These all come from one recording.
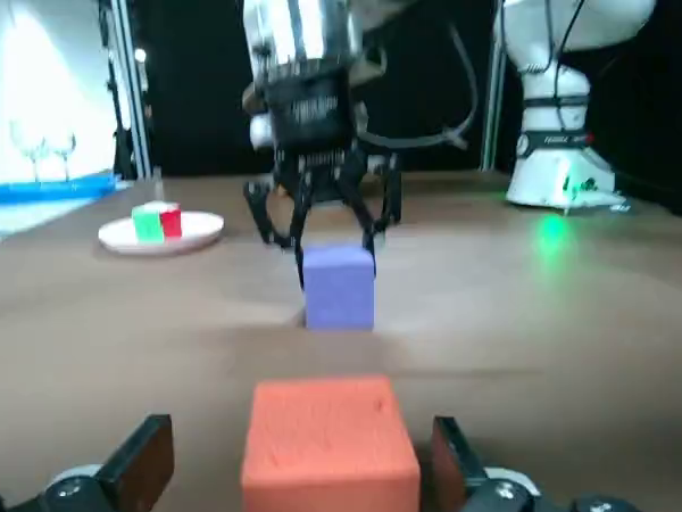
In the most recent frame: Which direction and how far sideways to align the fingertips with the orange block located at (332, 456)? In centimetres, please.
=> 1 to the right
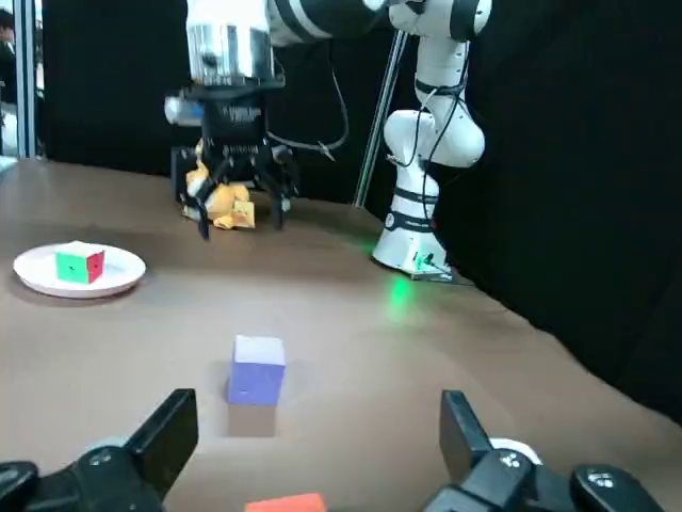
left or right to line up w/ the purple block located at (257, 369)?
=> left
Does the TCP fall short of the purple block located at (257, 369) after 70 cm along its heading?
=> nope
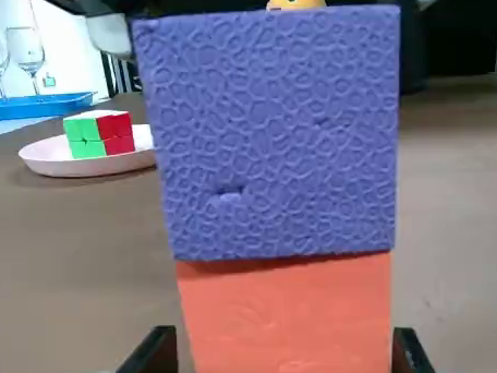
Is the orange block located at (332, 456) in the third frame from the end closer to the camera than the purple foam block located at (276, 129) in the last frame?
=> nope
